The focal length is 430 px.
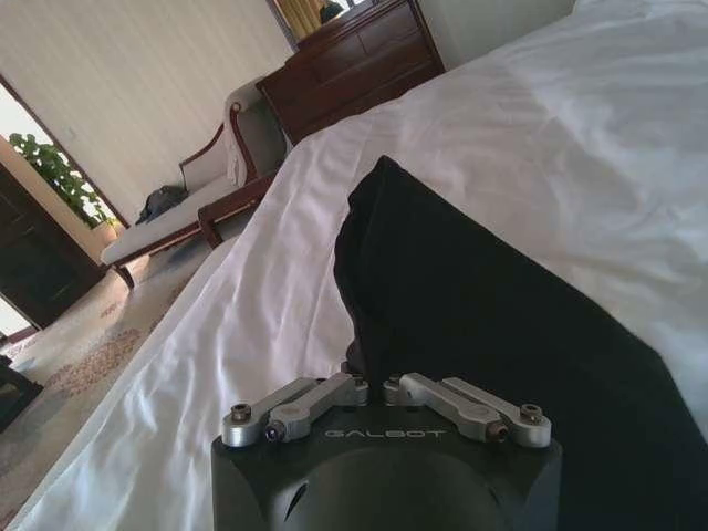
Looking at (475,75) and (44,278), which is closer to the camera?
(475,75)

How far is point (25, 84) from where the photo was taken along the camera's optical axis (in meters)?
3.651

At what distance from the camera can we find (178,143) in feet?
12.369

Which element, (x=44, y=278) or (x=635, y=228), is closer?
(x=635, y=228)

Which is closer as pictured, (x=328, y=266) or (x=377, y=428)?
(x=377, y=428)

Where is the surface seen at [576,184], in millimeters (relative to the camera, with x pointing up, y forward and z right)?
(102, 520, 275)

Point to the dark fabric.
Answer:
(476,299)

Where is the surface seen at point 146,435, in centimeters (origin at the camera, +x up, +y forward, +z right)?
(-20.5, 52.9, -24.9)

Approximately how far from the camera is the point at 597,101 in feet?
2.091

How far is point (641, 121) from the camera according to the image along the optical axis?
54.5 centimetres

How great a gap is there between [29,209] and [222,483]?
5.181 metres

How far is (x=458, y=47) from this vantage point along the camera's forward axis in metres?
3.094

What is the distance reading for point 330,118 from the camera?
9.854ft

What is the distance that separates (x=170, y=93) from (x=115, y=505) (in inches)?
146.98

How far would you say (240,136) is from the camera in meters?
2.891

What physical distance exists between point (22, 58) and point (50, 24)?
420 mm

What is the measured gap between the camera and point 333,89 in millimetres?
2906

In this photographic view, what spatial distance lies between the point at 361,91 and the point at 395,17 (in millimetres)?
482
